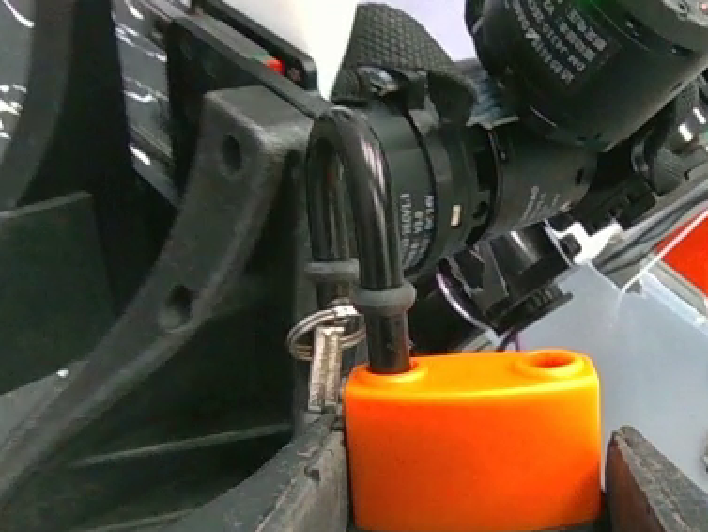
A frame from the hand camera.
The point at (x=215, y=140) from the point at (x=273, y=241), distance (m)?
Best guess: 0.022 metres.
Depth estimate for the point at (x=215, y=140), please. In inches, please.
Around 6.3 inches.
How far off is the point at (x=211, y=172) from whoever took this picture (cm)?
16.3 centimetres from the camera.
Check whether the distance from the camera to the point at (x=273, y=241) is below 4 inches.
nope
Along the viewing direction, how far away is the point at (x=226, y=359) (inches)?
Roughly 7.1 inches from the viewpoint.
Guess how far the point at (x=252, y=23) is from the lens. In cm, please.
18.8 centimetres, roughly.
